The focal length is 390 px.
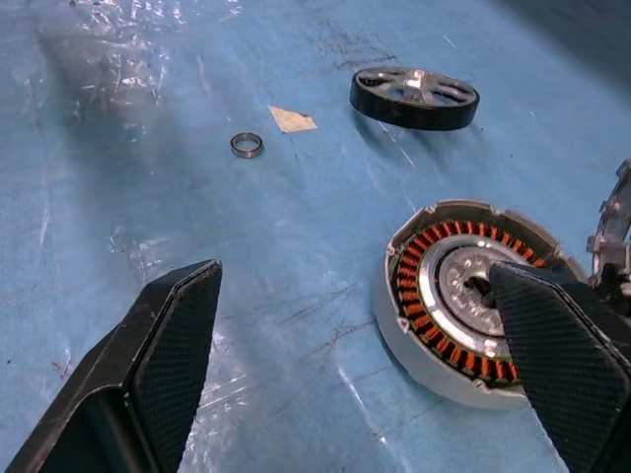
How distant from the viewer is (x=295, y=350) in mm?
173

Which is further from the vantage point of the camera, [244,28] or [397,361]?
[244,28]

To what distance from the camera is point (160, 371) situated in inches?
2.63

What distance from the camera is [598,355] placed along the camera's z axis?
0.064 m

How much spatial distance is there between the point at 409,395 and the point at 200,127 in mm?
197

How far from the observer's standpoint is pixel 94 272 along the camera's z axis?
18.3cm

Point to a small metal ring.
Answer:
[246, 144]

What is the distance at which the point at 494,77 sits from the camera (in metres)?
0.330

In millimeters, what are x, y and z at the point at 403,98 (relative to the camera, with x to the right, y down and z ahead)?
(63, -97, 266)

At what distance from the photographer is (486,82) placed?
12.73 inches

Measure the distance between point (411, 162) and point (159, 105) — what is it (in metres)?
0.171

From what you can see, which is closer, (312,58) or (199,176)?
(199,176)

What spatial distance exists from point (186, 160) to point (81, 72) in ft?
0.382

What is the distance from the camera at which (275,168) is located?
23.7 centimetres

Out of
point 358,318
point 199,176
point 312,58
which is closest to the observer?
point 358,318

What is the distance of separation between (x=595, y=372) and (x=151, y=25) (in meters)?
0.361

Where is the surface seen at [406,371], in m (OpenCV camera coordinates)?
(0.043, 0.059, 0.174)

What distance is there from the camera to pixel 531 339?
84mm
